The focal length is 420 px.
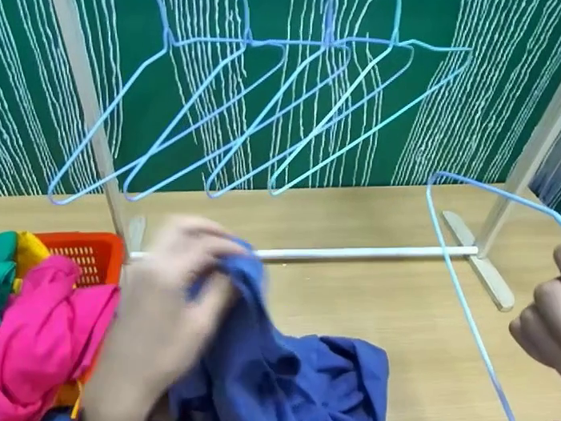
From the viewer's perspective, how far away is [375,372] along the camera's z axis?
1.644ft

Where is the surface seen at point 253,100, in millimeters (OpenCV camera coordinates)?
(-48, -195, 759)

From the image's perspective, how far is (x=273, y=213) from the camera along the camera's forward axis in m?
0.84

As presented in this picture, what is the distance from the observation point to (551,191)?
3.112 ft

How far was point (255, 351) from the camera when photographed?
37.8 centimetres

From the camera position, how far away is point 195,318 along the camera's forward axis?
28.5 centimetres

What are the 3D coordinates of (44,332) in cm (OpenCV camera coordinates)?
(-24.2, 12.5, 40.6)

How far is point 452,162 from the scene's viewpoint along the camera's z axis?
2.969ft

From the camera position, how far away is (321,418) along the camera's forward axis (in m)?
0.47

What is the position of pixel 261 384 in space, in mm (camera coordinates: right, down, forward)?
(-23, 202, 483)

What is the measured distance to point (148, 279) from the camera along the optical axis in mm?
272

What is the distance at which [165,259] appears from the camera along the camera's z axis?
28.2 cm
